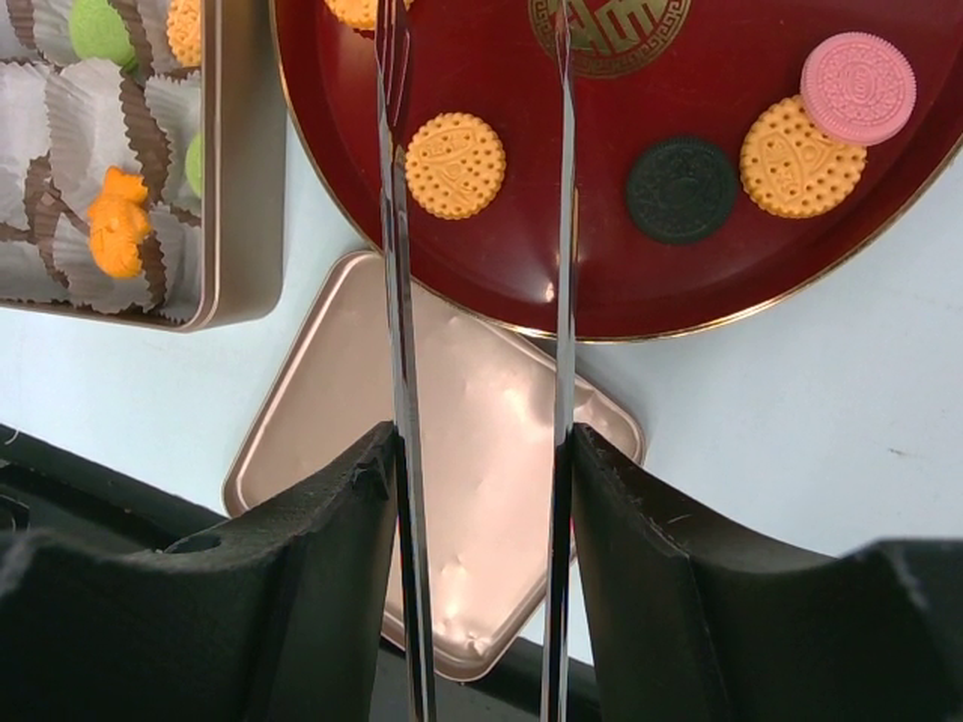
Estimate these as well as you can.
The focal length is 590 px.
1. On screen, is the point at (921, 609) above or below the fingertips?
Below
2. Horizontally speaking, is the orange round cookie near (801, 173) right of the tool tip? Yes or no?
Yes
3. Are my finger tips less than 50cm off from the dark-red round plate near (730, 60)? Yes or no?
Yes
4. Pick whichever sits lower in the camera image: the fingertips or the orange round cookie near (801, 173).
The fingertips
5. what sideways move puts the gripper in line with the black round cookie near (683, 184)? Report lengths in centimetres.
Right 8.4cm
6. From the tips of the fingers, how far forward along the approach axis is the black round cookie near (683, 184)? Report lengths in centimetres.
13.5cm
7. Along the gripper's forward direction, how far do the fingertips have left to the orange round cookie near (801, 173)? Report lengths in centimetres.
13.0cm
